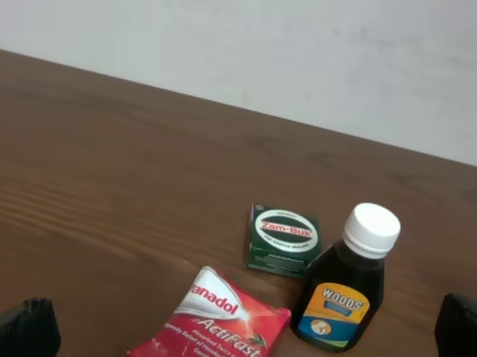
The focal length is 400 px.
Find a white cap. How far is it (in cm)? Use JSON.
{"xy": [371, 235], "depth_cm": 23.0}
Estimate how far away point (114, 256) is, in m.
0.32
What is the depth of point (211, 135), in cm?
52.7
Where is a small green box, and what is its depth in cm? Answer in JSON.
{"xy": [286, 243], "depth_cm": 33.5}
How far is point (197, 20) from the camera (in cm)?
56.6
